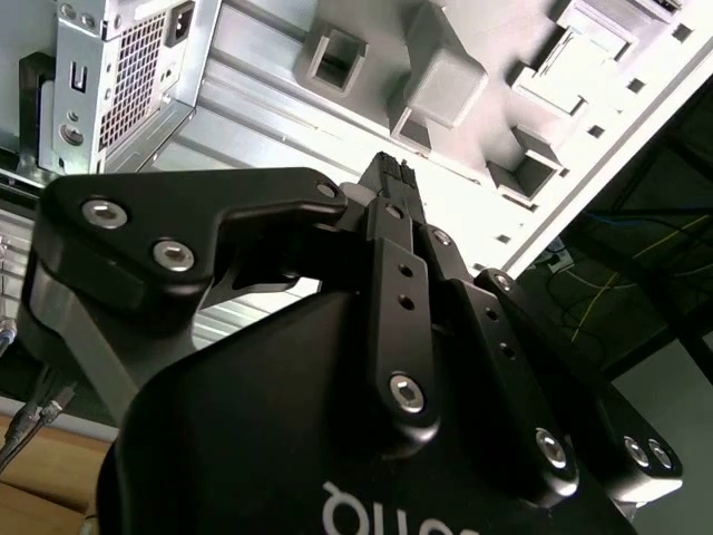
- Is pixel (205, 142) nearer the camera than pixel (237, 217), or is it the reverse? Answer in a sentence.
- In the depth comparison of pixel (205, 142) and pixel (237, 217), the closer one is pixel (237, 217).
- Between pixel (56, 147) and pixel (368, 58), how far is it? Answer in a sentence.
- Taking depth into account, pixel (368, 58) and pixel (56, 147) are 21.5 cm apart.
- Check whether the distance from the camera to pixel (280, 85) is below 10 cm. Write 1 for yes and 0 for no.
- 0
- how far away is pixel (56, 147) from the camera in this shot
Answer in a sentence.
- The estimated depth of pixel (56, 147) from the camera is 18.9 cm.
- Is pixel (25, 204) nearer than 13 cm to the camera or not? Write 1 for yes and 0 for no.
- 0
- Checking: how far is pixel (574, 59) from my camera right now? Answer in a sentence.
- Measured from the camera, pixel (574, 59) is 30.1 cm away.
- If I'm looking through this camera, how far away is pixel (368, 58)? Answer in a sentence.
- The distance from the camera to pixel (368, 58) is 31.9 cm.
